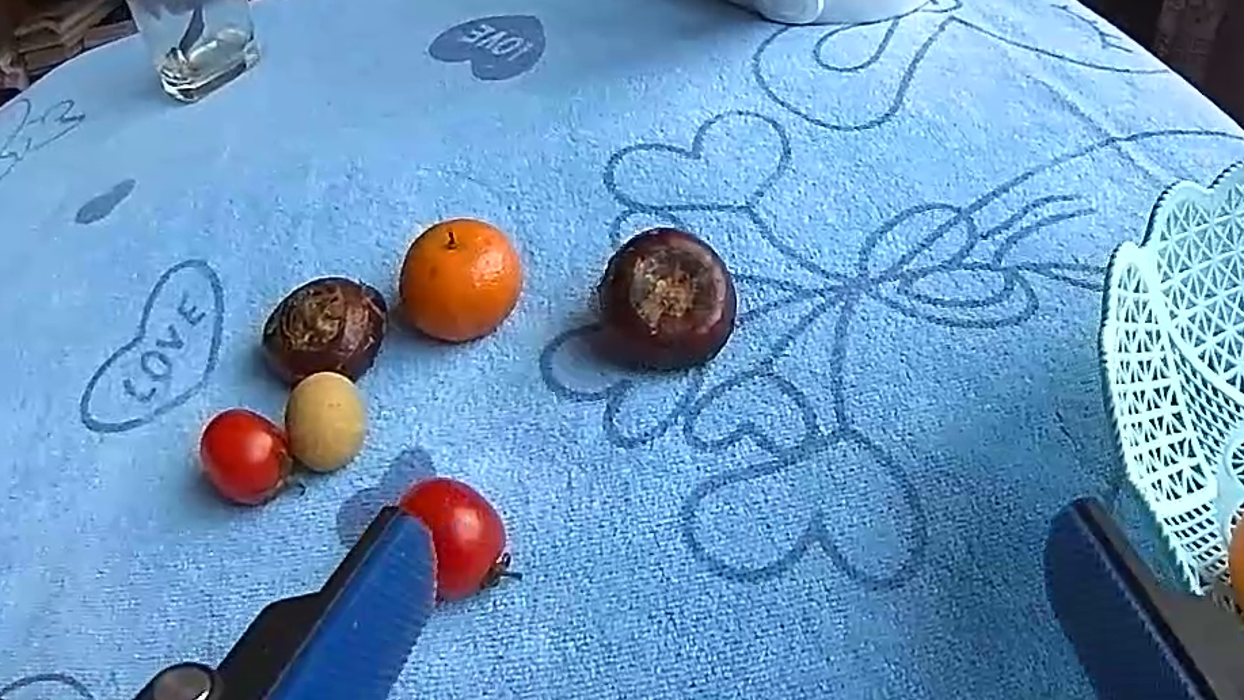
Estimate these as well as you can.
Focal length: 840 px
Question: Suppose the small brownish fruit at (668,307) gets packed so it sits right over the small pale fruit at (322,423). In the photo, does the small brownish fruit at (668,307) move right or left?
Answer: left

Question: Pushed sideways the short way to the frame's border, which border does the small pale fruit at (322,423) hit, right or left?
Answer: left

Question: If I tell someone standing where the camera is to look right of the cherry tomato at (457,514) to find the small brownish fruit at (668,307), is that correct advice?
Answer: yes

Question: If you crop this photo a little at a time from the bottom edge, which of the small brownish fruit at (668,307) or the cherry tomato at (457,514) gets cut off first?
Answer: the cherry tomato

